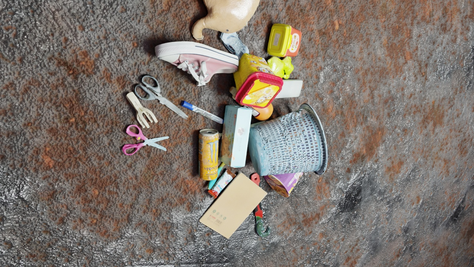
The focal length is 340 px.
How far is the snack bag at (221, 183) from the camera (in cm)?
107.8
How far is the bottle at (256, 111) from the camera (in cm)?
101.9
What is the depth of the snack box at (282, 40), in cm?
100.7
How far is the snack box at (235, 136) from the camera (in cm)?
99.4
